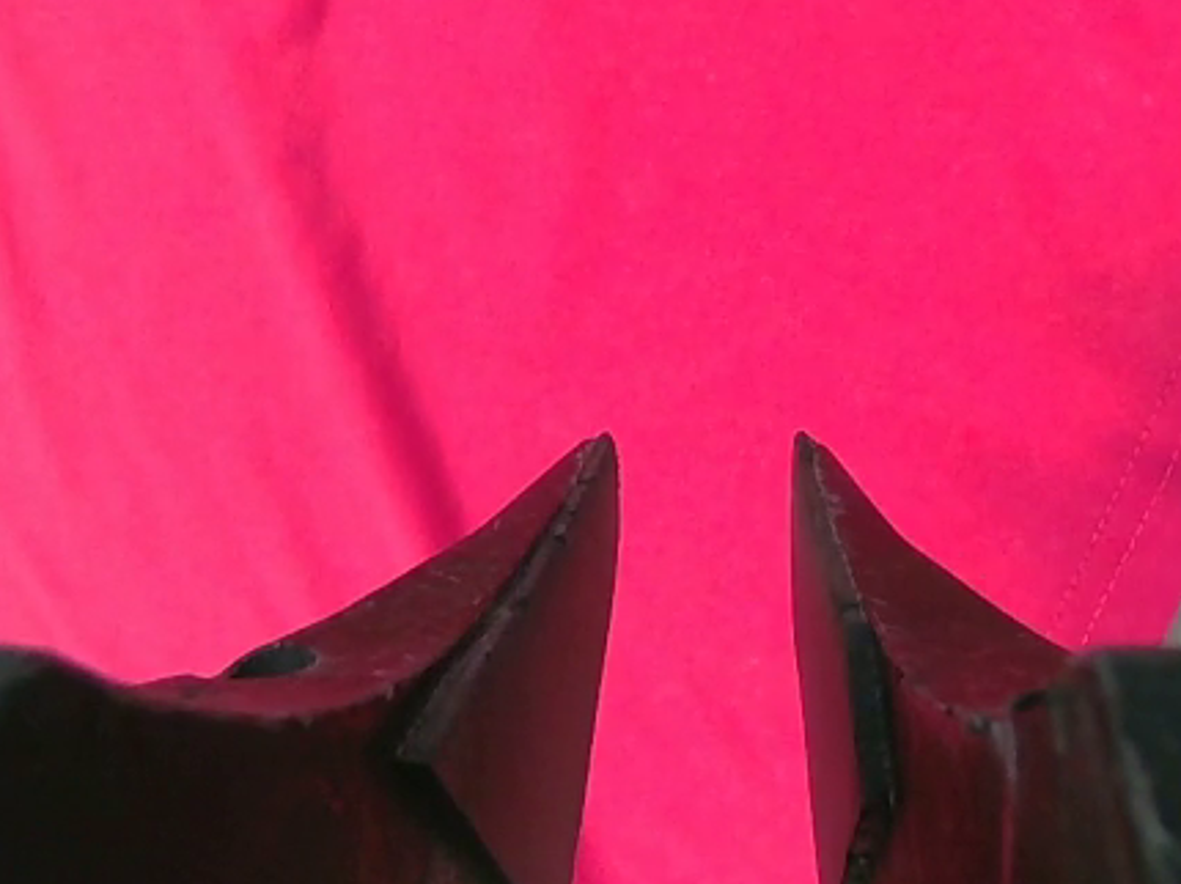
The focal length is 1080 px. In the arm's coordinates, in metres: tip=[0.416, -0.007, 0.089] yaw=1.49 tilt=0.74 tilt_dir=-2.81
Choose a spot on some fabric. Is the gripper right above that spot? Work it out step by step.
Fabric: pixel (383, 89)
Spot straight below the gripper: (844, 353)
Gap right in the picture ~ -0.107 m
Gap up in the picture ~ 0.053 m
Picture right, in the arm's axes = (cos(yaw), sin(yaw)) = (cos(1.49), sin(1.49)) = (0.081, 0.997)
Picture up, in the arm's axes = (-sin(yaw), cos(yaw)) = (-0.997, 0.081)
Move = gap right * picture right + gap up * picture up = -0.107 * (0.081, 0.997) + 0.053 * (-0.997, 0.081) = (-0.062, -0.102) m
Goal = tip + move = (0.416, -0.007) + (-0.062, -0.102) = (0.354, -0.109) m
Distance to move = sqrt((-0.062)**2 + (-0.102)**2) = 0.119 m
Lined up (within 0.02 m)? 0.119 >= 0.02, so no
